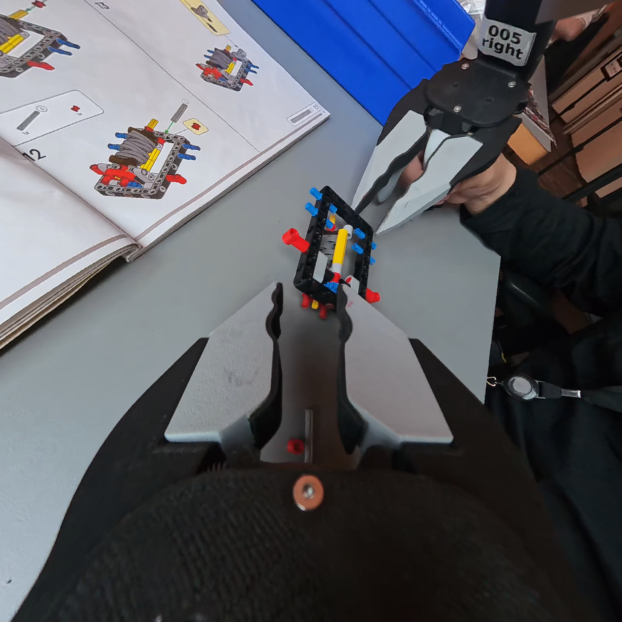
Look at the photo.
camera depth of the small red bush located at 295,446: 5.7in
depth reading for the blue bin located at 353,43: 11.8in
the lego build located at 333,249 range from camera: 7.3in
depth of point 262,530: 1.8in
camera depth of the open instruction booklet located at 134,101: 7.0in
point 446,119 z-depth: 8.5in
